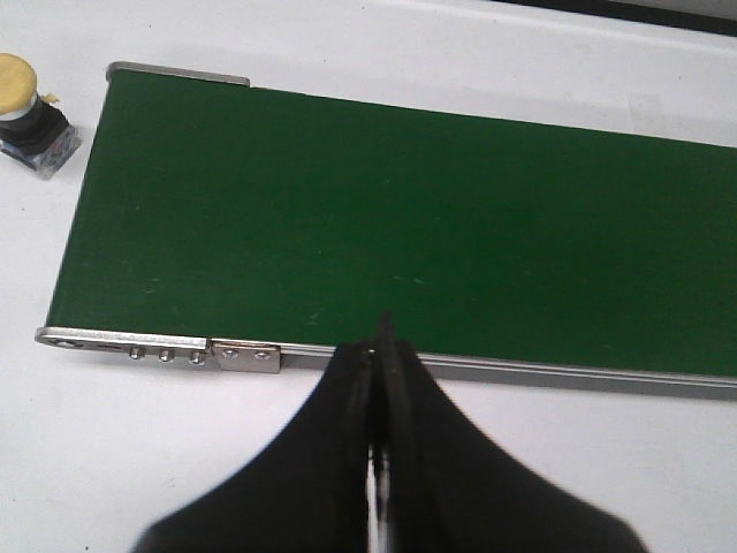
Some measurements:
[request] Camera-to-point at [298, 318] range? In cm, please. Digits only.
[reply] 28.8
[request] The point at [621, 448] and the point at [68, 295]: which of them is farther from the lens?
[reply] point at [621, 448]
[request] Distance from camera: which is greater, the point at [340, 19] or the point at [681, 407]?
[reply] point at [340, 19]
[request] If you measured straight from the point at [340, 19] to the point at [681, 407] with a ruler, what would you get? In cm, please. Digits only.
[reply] 37.0
